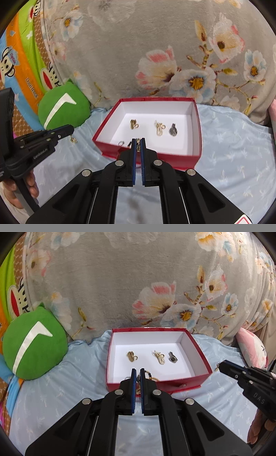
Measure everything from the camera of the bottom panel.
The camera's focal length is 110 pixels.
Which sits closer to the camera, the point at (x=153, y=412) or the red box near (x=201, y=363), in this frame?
the point at (x=153, y=412)
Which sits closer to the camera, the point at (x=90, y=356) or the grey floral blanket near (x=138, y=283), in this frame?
the grey floral blanket near (x=138, y=283)
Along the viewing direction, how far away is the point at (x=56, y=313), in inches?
13.9in
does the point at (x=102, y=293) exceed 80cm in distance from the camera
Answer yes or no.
no
